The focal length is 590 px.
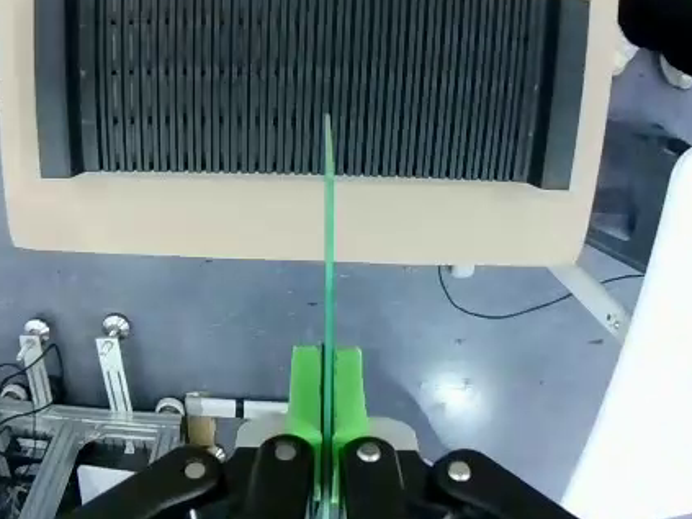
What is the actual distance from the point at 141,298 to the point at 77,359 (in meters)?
0.307

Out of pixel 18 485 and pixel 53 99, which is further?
pixel 18 485

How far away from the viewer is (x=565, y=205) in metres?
0.577

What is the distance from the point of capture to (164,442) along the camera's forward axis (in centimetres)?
149.6

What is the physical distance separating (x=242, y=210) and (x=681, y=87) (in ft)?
4.647

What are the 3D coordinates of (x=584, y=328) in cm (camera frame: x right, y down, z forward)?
(76.1, 22.5, 175.2)

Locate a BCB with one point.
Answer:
[329,226]

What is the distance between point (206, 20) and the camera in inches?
17.94

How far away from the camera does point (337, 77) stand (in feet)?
1.592

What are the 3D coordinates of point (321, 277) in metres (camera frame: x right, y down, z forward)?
(-0.066, 0.049, 1.581)

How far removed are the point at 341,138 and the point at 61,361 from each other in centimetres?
144.6

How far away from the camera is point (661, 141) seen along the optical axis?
56.12 inches

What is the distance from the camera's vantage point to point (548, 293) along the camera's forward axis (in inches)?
66.23

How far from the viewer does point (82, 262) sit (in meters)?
1.492

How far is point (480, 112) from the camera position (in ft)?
1.669

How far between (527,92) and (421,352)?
127.8 centimetres

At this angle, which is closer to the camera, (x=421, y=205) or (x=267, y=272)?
(x=421, y=205)

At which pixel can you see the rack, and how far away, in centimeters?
(170, 77), 46.9 centimeters

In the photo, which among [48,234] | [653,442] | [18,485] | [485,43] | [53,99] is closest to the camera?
[53,99]
